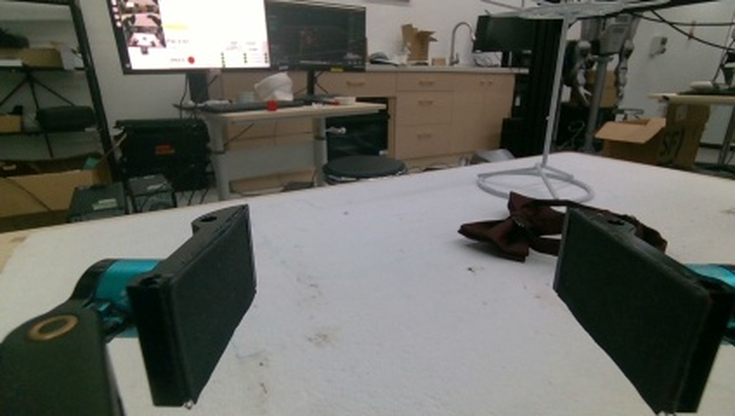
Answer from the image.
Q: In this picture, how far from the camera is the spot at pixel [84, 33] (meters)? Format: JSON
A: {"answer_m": 1.643}
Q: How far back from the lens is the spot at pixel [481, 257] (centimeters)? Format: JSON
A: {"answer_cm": 29.5}
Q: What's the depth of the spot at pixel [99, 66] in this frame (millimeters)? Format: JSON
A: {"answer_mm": 2468}
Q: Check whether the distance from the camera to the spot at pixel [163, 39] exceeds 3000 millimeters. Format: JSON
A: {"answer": false}
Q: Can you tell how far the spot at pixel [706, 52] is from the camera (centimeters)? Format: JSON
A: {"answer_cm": 335.4}
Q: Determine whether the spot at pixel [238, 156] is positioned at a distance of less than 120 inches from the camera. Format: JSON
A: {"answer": true}
